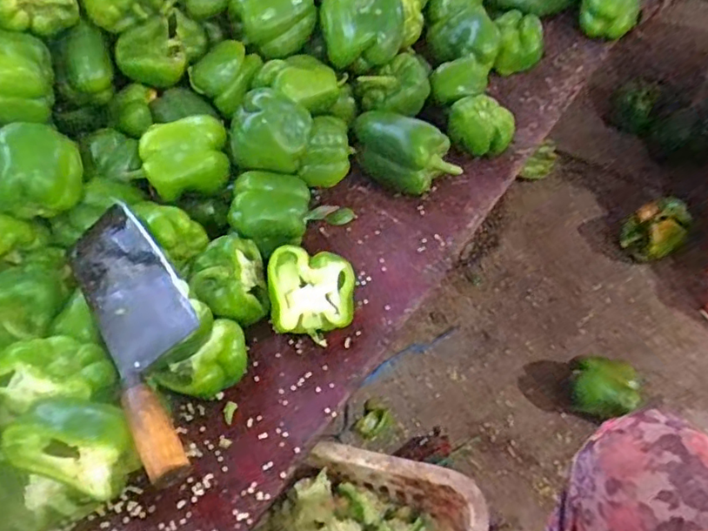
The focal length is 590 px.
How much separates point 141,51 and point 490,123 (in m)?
0.439

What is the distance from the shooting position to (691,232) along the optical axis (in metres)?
1.005

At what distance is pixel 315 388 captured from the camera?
58.9cm

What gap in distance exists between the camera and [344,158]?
0.735 metres

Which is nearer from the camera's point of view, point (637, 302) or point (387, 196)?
point (387, 196)

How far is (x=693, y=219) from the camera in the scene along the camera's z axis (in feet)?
3.329

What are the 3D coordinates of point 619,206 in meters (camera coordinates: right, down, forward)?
(0.539, -0.119, 1.194)

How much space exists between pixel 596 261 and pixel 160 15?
0.825m

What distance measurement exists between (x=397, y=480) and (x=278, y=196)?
1.052 feet

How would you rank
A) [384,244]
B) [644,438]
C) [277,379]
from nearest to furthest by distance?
[644,438] → [277,379] → [384,244]

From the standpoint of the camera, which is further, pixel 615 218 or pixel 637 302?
pixel 615 218

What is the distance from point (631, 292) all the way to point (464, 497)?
626 mm

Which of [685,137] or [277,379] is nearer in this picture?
[277,379]

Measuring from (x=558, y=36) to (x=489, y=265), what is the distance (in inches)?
16.64

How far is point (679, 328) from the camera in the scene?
3.118ft

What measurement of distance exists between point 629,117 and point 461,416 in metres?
0.854

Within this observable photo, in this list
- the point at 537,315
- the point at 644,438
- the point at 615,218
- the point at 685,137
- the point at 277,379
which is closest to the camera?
the point at 644,438

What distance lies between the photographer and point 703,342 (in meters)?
0.915

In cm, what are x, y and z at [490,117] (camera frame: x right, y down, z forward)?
(17.7, -19.2, 76.6)

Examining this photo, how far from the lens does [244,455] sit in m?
0.546

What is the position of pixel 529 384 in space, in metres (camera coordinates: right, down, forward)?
(0.271, 0.183, 0.909)

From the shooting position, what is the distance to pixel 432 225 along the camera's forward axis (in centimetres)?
71.5

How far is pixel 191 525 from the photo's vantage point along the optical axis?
51.1 cm
